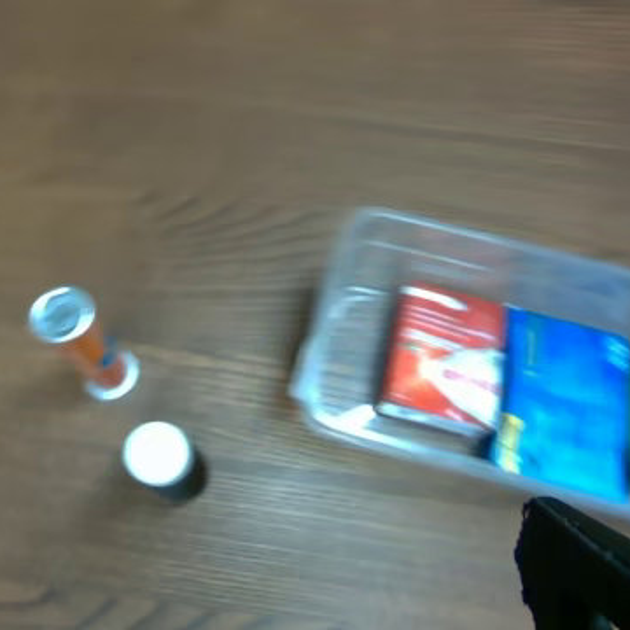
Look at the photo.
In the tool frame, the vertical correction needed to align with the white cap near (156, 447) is 0.102 meters down.
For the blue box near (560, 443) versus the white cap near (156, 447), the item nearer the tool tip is the white cap.
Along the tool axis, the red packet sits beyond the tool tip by 0.238 meters.
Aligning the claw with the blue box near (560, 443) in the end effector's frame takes 0.195 meters to the right and 0.152 meters down.
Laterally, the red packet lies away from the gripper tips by 0.126 meters to the right.
